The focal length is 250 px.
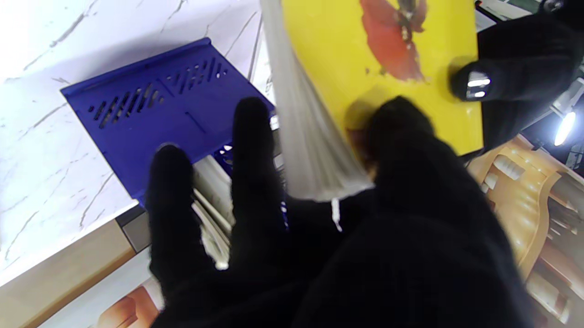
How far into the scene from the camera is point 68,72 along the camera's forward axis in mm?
202

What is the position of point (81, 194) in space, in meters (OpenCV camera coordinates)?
(-0.265, 0.038, 0.303)

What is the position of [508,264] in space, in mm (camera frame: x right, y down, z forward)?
(47, 22, 54)

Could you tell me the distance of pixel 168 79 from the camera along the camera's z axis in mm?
243

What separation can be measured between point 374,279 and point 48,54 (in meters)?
0.27

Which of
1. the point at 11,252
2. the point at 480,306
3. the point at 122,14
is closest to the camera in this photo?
the point at 480,306

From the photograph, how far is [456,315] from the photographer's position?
0.04 metres

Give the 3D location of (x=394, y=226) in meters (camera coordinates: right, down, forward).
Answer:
(0.025, 0.015, 0.061)

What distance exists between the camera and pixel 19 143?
0.21 metres

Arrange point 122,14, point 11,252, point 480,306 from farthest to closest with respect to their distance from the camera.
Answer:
1. point 11,252
2. point 122,14
3. point 480,306

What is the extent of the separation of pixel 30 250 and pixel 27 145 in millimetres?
181

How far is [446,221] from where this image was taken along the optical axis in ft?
0.20

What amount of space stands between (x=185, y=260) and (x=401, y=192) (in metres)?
0.08

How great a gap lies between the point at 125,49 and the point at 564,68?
1.063ft

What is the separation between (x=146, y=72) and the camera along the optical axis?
0.790 feet

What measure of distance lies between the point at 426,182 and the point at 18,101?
0.29 metres

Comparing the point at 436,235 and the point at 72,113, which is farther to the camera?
the point at 72,113

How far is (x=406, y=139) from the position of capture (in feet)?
0.26

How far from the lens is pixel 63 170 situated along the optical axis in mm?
261

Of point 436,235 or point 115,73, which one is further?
point 115,73

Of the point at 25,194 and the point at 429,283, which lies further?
the point at 25,194

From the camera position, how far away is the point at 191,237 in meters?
0.10

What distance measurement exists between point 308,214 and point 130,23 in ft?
0.77
